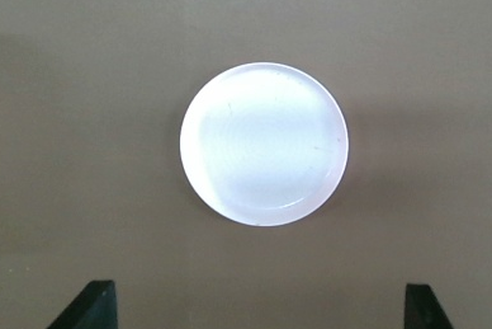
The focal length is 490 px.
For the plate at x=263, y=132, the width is 185 mm.
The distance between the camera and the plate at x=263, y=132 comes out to 554 mm.
